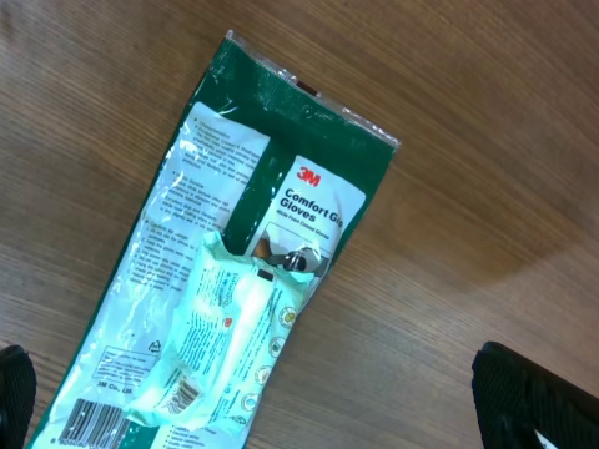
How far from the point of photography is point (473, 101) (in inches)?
12.56

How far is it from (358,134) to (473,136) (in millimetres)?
104

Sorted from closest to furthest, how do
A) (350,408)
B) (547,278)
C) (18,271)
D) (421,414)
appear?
1. (18,271)
2. (350,408)
3. (421,414)
4. (547,278)

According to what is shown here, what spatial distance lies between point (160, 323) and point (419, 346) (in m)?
0.205

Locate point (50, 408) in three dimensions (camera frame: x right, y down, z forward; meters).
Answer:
(-0.055, 0.041, 0.085)

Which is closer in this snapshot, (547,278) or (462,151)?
(462,151)

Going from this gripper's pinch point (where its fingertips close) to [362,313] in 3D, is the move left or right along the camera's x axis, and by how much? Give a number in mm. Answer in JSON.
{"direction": "right", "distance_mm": 56}

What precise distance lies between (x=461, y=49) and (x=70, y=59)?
268mm

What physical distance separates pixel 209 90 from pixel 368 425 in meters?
0.279

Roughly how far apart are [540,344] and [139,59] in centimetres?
39.7

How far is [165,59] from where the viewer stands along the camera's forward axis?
0.241 m

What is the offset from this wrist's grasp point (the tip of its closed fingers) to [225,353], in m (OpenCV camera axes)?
(-0.035, 0.042, 0.140)

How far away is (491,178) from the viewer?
33.4 cm

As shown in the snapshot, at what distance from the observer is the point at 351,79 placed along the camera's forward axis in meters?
0.284

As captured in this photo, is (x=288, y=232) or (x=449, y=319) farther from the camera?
(x=449, y=319)

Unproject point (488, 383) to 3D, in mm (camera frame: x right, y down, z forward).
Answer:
(38, 33, 86)

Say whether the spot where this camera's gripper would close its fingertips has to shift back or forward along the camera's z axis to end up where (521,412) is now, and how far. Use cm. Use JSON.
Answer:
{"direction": "back", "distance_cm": 2.3}

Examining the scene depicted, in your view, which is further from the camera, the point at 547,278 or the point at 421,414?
the point at 547,278

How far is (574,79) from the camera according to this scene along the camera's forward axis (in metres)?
0.348

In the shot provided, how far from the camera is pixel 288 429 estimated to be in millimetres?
303

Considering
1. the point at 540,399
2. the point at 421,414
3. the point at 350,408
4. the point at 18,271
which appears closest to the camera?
the point at 540,399

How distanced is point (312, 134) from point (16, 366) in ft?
0.712

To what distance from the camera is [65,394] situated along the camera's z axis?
22.8 cm

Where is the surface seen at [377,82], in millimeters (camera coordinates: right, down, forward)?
(54, -100, 291)

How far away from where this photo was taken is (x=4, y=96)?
21.5cm

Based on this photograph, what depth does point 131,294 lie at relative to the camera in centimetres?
23.5

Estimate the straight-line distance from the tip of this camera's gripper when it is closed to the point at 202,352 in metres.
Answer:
0.154
